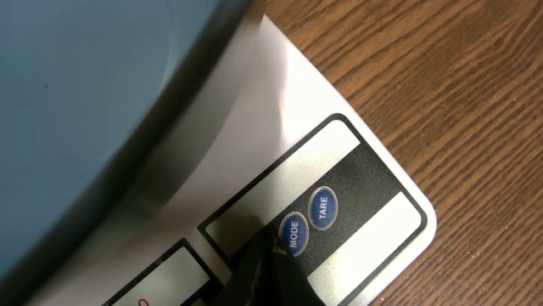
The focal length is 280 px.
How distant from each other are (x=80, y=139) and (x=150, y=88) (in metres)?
0.03

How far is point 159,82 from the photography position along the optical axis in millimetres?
103

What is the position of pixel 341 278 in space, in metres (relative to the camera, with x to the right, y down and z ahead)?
(0.025, 0.045, 0.100)

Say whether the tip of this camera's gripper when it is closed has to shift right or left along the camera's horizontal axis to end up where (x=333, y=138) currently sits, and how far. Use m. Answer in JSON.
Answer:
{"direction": "right", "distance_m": 0.024}

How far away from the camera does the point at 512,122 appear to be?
12.7 cm

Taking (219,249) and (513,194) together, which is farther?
(513,194)

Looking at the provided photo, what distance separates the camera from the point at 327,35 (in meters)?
0.14

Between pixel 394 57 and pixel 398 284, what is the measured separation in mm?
103

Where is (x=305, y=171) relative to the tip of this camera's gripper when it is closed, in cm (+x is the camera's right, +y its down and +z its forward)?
(1.3, -2.7, 0.7)

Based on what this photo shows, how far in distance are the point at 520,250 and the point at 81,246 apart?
0.17 metres

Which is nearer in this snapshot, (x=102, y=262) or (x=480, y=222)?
(x=102, y=262)

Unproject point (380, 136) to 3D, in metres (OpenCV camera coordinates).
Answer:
(0.049, -0.008, 0.126)

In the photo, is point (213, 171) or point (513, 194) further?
point (513, 194)

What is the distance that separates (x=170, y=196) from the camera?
0.324 ft

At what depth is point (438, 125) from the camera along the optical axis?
4.98 inches

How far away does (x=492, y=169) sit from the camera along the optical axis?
0.403 ft

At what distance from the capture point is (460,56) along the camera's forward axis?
0.13 m

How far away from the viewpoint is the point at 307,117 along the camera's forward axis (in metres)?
0.10

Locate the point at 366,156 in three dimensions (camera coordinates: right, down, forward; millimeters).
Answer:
(35, 1, 104)

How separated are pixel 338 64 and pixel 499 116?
79 millimetres

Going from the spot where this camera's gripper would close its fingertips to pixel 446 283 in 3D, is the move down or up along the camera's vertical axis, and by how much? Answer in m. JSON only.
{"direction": "down", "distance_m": 0.020}

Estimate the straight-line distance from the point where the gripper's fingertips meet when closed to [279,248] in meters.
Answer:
0.01

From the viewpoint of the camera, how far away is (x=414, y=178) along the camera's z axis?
122 mm

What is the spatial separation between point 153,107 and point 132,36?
29 millimetres
